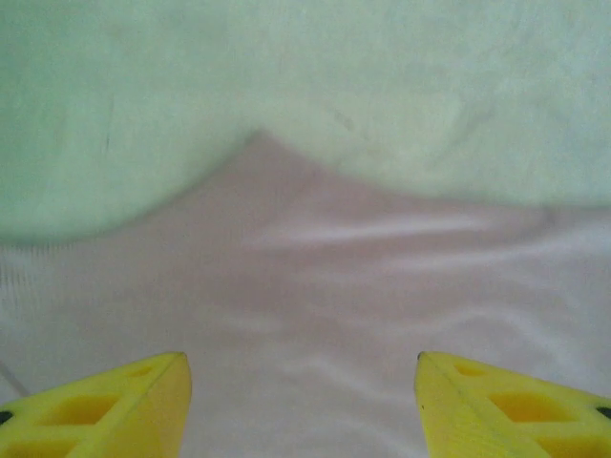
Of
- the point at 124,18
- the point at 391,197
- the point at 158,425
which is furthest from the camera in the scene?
the point at 391,197

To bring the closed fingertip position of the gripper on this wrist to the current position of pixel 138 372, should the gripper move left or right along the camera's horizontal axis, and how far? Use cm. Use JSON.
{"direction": "left", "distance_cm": 3.5}

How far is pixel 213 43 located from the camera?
0.14m

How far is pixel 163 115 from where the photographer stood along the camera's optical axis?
0.14 m

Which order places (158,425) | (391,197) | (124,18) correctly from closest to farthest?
1. (158,425)
2. (124,18)
3. (391,197)

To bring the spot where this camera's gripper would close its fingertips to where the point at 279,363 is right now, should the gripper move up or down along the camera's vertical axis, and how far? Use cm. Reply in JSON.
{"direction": "down", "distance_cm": 2.3}

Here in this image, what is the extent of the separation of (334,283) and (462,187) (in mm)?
73

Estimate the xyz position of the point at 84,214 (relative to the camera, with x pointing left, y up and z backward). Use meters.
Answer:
(0.081, 0.006, -0.141)

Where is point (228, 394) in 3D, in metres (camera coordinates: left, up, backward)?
(0.031, -0.072, -0.163)

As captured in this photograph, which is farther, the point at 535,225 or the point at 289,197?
the point at 535,225

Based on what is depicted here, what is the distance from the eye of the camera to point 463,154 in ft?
0.55

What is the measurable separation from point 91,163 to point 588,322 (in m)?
0.25

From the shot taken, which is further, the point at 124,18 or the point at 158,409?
the point at 124,18

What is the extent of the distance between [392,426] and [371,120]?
14.5cm

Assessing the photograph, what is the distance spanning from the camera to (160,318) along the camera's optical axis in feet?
0.50

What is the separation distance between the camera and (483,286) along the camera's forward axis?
0.18 meters

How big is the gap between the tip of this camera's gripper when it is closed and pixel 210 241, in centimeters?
7.6

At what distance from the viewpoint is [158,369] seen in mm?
78

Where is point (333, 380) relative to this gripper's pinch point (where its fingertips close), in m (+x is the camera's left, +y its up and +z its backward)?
(-0.015, -0.034, -0.079)

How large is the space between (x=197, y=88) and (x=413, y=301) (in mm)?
130

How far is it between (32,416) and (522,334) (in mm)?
202

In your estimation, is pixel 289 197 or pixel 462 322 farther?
pixel 462 322

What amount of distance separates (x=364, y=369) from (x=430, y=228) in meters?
0.07

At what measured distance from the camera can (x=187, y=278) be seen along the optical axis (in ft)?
0.50

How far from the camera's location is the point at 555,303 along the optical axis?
189 mm

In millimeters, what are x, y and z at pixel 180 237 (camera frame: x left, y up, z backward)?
(47, -3, -149)

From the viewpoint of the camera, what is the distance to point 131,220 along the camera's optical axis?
144 millimetres
